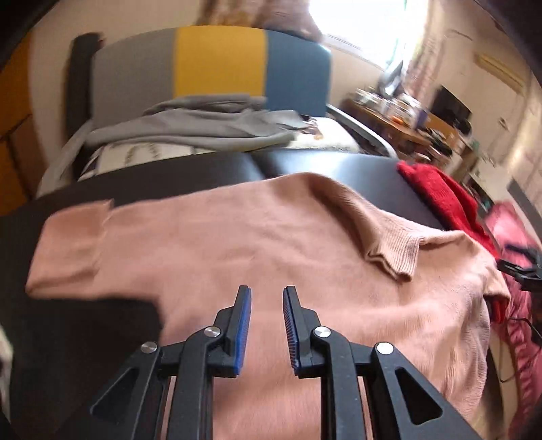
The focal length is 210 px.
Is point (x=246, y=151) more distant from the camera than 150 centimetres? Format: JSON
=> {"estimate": false}
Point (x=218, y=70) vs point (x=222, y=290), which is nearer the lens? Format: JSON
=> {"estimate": "point (x=222, y=290)"}
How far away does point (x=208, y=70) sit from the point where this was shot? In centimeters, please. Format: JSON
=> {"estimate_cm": 59.6}
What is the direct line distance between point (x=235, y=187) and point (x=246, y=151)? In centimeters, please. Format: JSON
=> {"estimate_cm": 39.5}
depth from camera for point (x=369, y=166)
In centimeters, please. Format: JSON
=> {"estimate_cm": 46.9}
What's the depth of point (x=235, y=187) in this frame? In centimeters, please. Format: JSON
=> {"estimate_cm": 28.5}
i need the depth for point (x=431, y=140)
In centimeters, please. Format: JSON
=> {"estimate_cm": 118.7}
